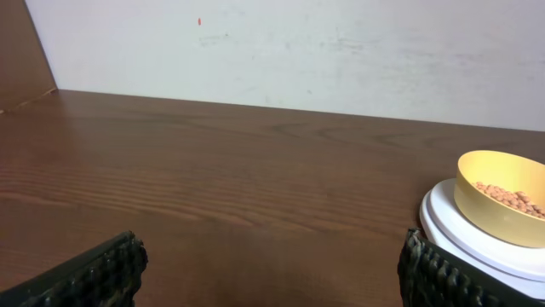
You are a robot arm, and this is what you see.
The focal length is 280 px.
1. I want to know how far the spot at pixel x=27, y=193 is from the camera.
33.8 cm.
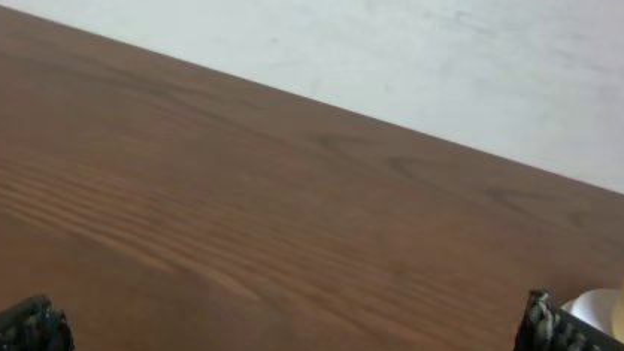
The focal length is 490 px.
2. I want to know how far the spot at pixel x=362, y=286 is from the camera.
35.9 cm.
